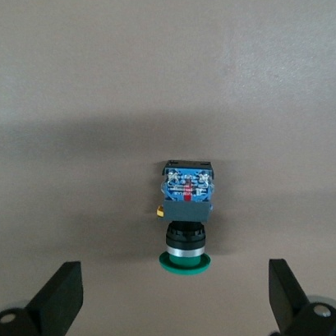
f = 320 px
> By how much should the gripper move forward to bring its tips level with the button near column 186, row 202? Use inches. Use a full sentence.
The forward distance from the fingertips along the tool axis to the button near column 186, row 202 is 2.1 in.
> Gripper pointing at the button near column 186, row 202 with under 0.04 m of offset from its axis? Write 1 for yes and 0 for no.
1
